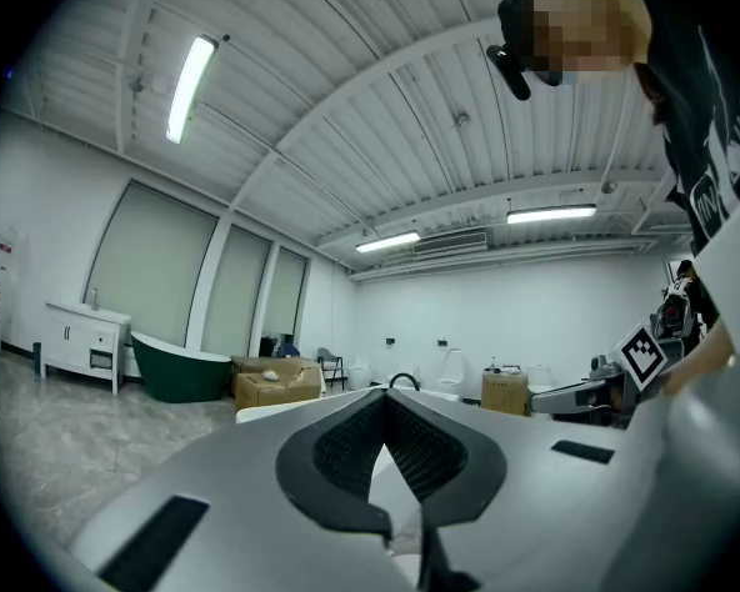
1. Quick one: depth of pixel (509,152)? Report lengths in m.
Approx. 1.421m.
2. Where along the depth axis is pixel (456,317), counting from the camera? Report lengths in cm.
Approx. 348.9cm.
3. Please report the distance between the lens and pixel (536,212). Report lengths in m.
Approx. 1.749m.
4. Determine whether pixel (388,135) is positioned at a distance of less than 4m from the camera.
Yes.
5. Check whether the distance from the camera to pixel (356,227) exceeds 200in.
No.
